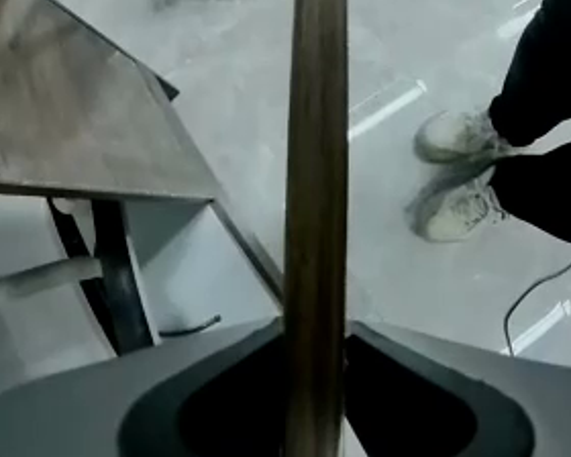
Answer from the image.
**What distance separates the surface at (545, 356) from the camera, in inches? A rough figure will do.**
25 in

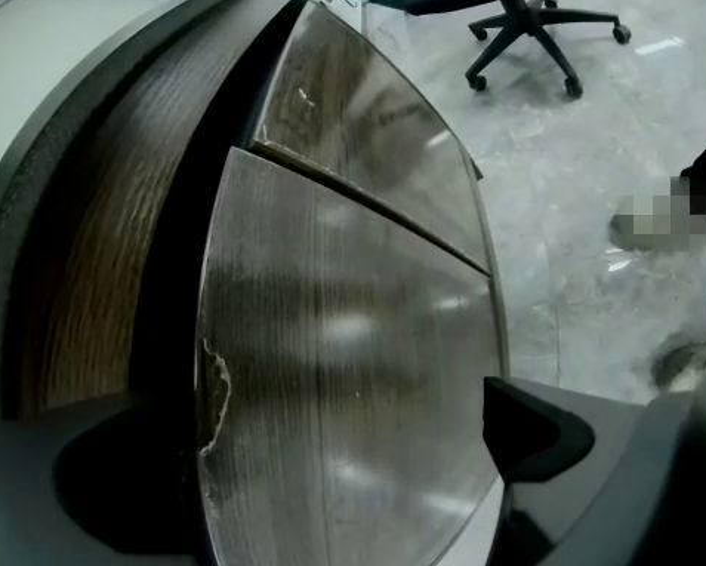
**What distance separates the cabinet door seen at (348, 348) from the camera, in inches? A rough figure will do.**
5 in

